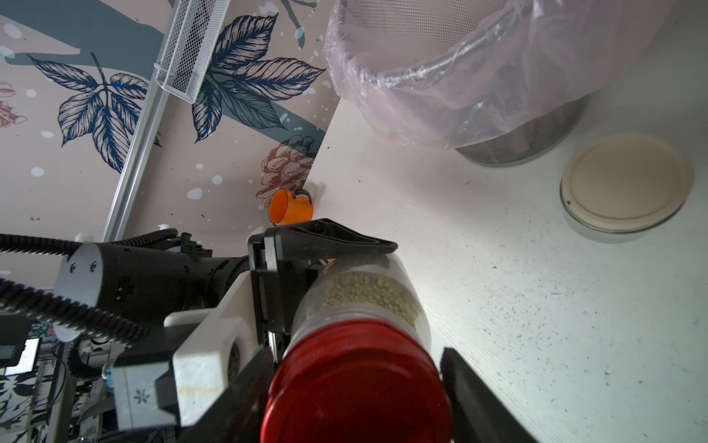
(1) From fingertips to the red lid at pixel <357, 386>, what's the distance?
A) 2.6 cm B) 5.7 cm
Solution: A
